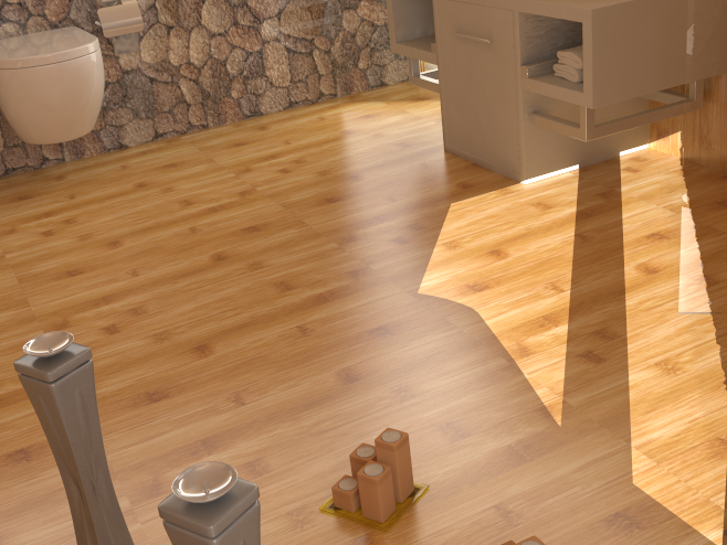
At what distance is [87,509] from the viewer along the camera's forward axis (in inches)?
56.0

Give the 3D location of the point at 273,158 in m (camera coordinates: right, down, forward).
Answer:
(-0.33, -0.42, 3.61)

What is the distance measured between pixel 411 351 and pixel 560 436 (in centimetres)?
46

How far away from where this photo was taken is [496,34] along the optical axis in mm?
2976

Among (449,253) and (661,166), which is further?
(661,166)

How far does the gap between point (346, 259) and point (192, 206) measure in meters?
0.76

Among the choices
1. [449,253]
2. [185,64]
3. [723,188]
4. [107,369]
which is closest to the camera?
[723,188]

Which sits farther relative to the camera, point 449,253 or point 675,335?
point 449,253

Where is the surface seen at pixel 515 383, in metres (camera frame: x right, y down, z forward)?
(0.31, 0.23, 2.01)

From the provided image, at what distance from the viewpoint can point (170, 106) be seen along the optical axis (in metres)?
3.95

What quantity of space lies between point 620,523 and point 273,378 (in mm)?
842

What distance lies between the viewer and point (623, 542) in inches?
61.0

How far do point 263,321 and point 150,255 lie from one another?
63 cm

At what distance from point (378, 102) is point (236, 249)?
5.08 ft

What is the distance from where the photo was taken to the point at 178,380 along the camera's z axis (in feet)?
7.15

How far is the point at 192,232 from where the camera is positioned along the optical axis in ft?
9.87

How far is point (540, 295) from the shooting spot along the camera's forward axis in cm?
237

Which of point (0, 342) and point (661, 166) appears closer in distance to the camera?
point (0, 342)

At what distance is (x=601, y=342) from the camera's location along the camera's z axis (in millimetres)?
2128

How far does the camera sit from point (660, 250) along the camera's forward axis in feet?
8.26

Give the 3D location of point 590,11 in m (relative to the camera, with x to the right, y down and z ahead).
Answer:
(0.59, -0.68, 2.57)

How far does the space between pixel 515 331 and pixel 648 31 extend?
1.01m

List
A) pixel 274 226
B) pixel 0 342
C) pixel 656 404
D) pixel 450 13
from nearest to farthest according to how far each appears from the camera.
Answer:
pixel 656 404 → pixel 0 342 → pixel 274 226 → pixel 450 13
